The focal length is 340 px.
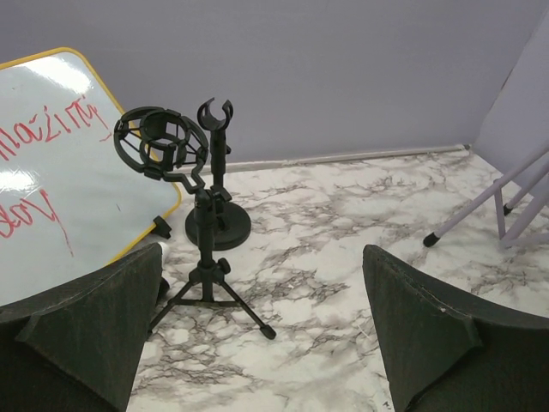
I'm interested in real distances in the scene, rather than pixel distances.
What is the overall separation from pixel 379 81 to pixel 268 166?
30.5 centimetres

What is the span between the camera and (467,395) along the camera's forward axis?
2.77 inches

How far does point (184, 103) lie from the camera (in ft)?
2.05

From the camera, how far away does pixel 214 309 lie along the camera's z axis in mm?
465

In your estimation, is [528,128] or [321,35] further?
[528,128]

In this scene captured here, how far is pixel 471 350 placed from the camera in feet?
0.22

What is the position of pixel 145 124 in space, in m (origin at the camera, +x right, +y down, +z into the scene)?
(-0.136, -0.088, 0.345)

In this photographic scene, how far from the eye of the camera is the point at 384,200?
2.289 feet

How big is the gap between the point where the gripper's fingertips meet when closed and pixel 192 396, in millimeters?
313

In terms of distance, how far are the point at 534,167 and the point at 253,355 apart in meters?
0.79

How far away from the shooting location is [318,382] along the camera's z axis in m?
0.41

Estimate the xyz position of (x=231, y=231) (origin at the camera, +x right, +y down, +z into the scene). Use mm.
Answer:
(-77, 35, 561)

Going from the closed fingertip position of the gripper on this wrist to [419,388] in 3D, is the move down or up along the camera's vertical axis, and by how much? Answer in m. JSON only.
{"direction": "down", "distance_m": 0.030}

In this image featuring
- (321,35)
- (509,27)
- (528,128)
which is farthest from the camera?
(528,128)

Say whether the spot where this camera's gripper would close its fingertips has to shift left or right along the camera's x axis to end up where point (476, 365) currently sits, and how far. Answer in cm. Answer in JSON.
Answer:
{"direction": "right", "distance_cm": 4.6}

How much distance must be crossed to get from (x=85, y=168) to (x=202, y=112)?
19.0 cm

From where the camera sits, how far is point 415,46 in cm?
69.6

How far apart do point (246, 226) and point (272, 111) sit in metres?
0.26

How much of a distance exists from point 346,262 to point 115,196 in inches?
14.74

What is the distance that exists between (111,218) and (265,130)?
368 millimetres

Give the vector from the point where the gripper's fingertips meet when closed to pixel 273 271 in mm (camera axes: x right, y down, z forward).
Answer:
(0, 77, 377)

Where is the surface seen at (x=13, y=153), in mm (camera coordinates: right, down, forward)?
(-323, -70, 407)

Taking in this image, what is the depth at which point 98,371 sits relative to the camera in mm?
96

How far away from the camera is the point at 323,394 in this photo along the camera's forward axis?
0.40 meters

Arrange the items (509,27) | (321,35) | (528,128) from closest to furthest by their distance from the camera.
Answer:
(321,35)
(509,27)
(528,128)

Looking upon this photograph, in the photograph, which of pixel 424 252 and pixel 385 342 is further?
pixel 424 252

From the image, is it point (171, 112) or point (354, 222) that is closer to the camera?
point (171, 112)
